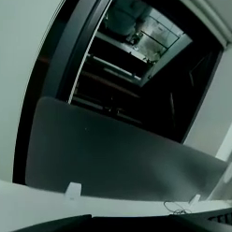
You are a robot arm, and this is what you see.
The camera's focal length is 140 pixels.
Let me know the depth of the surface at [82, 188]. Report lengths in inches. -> 14.5 inches
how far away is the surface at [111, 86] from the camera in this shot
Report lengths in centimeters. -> 135.8 centimeters
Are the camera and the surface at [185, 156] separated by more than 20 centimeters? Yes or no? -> yes
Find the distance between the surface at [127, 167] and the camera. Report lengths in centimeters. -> 38.9 centimeters
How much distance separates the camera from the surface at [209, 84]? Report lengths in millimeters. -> 792 millimeters
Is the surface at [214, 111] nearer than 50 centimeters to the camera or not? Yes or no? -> no
